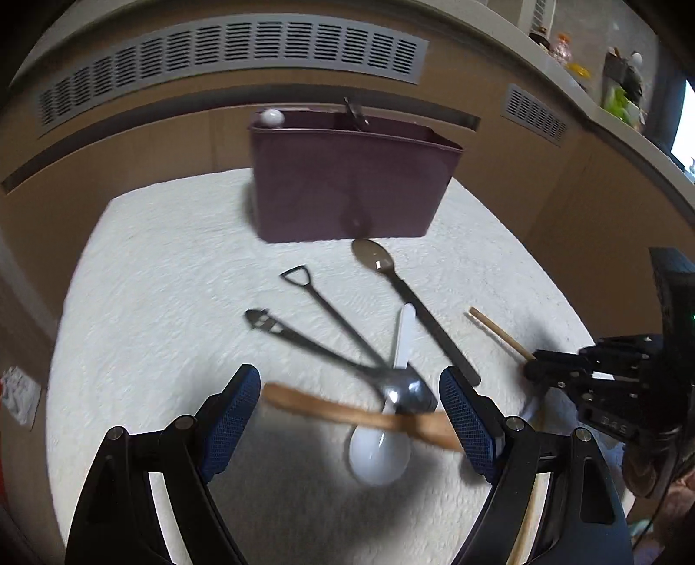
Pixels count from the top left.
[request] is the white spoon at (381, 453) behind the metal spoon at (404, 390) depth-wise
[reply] nope
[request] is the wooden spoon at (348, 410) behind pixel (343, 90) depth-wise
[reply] nope
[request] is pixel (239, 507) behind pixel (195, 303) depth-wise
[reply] nope
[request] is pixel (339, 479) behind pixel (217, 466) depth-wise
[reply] yep
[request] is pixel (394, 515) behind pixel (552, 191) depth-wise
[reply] nope
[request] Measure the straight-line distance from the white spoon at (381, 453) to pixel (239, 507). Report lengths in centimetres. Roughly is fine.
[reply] 9
